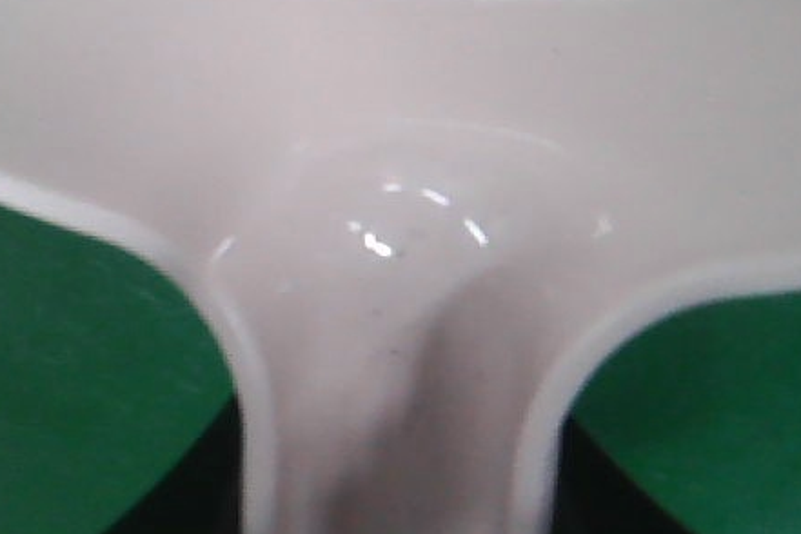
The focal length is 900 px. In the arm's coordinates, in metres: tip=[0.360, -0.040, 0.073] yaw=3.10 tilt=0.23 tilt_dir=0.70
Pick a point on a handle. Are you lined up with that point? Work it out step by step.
Handle: pixel (389, 504)
Going straight down, the gripper lands at: (390, 434)
Gap right in the image ≈ 0.003 m
Gap up in the image ≈ 0.010 m, after correcting for the viewing angle (in raw pixels, the point is below the landing spot)
Image right, in the arm's axes = (cos(yaw), sin(yaw)) = (cos(3.10), sin(3.10)) = (-0.999, 0.042)
Image up, in the arm's axes = (-sin(yaw), cos(yaw)) = (-0.042, -0.999)
Move = gap right · image right + gap up · image up = 0.003 · (-0.999, 0.042) + 0.010 · (-0.042, -0.999) = (-0.003, -0.010) m
Goal = tip + move = (0.360, -0.040) + (-0.003, -0.010) = (0.357, -0.050) m
Length of the move = √((-0.003)² + (-0.010)²) = 0.010 m
Lined up (within 0.02 m)? 0.010 < 0.02, so yes
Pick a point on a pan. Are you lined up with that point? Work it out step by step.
Pan: pixel (416, 31)
Going straight down, the gripper lands at: (390, 434)
Gap right in the image ≈ -0.003 m
Gap up in the image ≈ 0.044 m
Image right, in the arm's axes = (cos(yaw), sin(yaw)) = (cos(3.10), sin(3.10)) = (-0.999, 0.042)
Image up, in the arm's axes = (-sin(yaw), cos(yaw)) = (-0.042, -0.999)
Move = gap right · image right + gap up · image up = -0.003 · (-0.999, 0.042) + 0.044 · (-0.042, -0.999) = (0.001, -0.044) m
Goal = tip + move = (0.360, -0.040) + (0.001, -0.044) = (0.361, -0.084) m
Length of the move = √(0.001² + (-0.044)²) = 0.044 m
Lined up (within 0.02 m)? 0.044 ≥ 0.02, so no
